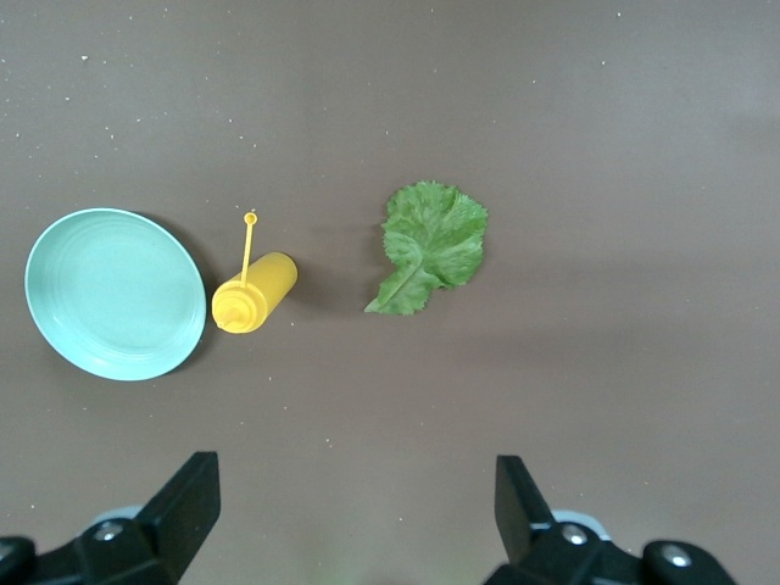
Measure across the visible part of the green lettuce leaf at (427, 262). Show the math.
Real span ≈ 14.1 cm
Edge pixels: (418, 309), (444, 185)
Span in pixels = √((444 − 418)² + (309 − 185)²) = 127 px
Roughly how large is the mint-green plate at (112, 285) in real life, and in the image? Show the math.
Real span ≈ 19.5 cm
Edge pixels: (27, 294), (204, 294)
Span in pixels = 204 − 27 = 177 px
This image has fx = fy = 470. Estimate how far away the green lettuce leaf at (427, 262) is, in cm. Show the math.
Depth = focal length × real span / span in pixels = 470 × 14.1 / 127 = 52.2 cm
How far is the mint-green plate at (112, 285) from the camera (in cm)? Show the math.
Depth = focal length × real span / span in pixels = 470 × 19.5 / 177 = 51.8 cm
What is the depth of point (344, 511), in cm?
62.1
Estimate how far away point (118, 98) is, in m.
0.489
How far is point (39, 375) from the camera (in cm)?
57.0
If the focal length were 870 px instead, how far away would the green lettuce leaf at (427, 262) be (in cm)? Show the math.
Depth = focal length × real span / span in pixels = 870 × 14.1 / 127 = 96.6 cm
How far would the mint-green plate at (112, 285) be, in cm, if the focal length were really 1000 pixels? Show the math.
Depth = focal length × real span / span in pixels = 1000 × 19.5 / 177 = 110.2 cm
